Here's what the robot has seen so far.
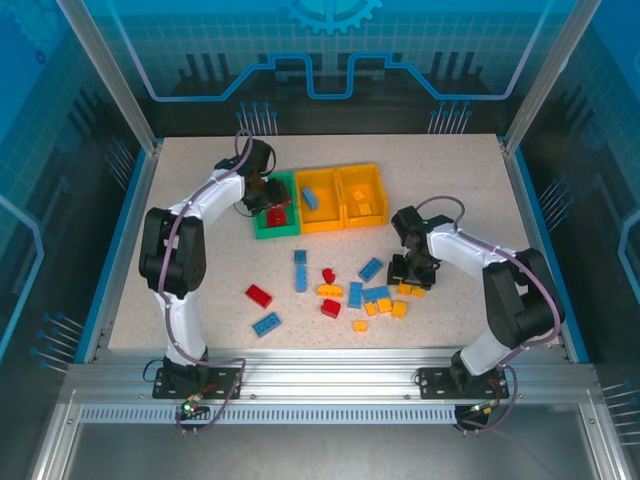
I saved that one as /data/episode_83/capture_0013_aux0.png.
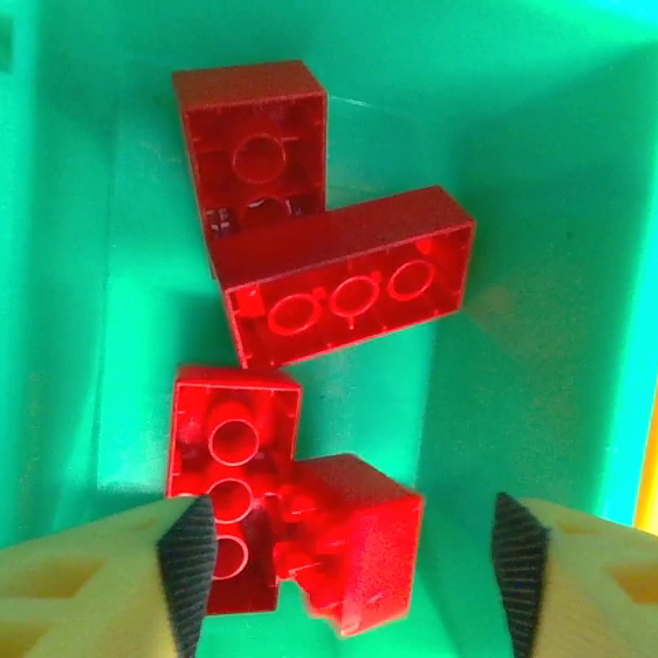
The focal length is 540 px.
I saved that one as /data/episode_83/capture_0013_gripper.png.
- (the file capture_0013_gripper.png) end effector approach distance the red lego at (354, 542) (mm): 24
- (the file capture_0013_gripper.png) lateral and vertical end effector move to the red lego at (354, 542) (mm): 0 to the right / 32 down
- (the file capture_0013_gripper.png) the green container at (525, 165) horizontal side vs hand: right
